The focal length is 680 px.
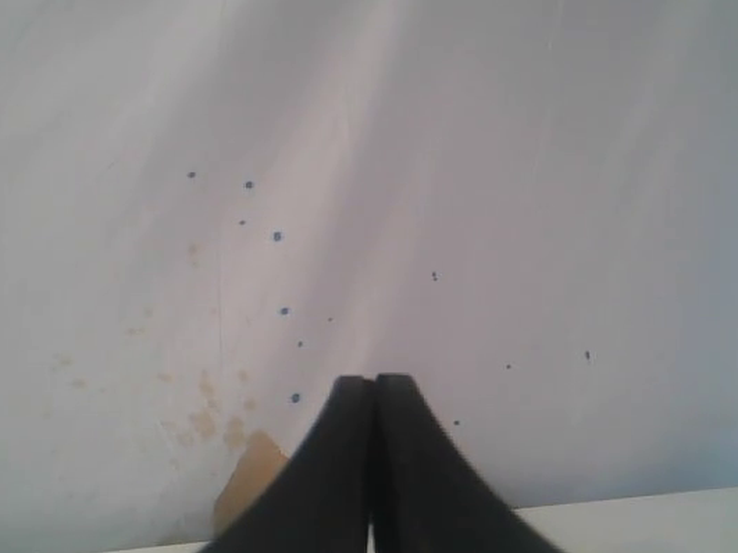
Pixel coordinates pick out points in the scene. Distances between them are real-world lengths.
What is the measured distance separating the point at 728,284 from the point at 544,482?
32.6 centimetres

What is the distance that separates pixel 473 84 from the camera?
68.8 centimetres

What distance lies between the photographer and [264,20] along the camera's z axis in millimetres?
628

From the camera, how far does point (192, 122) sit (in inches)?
25.33

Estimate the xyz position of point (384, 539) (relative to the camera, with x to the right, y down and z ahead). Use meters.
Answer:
(0.002, 0.037, 0.099)

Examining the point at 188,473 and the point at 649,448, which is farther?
the point at 649,448

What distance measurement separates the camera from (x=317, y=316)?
0.733 m

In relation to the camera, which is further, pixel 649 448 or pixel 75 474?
pixel 649 448

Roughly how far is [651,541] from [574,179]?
1.294ft

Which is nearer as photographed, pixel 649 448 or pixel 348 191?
pixel 348 191

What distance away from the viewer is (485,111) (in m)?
0.700

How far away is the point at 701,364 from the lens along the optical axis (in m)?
0.858

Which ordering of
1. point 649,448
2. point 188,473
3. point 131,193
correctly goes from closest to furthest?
1. point 131,193
2. point 188,473
3. point 649,448

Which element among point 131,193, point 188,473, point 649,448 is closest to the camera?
point 131,193

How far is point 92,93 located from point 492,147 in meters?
0.397

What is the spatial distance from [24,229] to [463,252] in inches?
17.27

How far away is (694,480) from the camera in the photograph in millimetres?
904

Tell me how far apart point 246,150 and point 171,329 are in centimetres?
19.8

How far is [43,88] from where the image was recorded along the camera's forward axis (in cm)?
60.7

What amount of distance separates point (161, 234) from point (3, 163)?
0.152 meters

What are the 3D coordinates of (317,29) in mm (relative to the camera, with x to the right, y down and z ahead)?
(-49, -235, 639)

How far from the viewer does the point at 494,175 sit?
0.725 metres

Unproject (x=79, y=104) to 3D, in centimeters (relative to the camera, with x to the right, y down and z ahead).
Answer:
(-26.4, -15.7, 61.8)
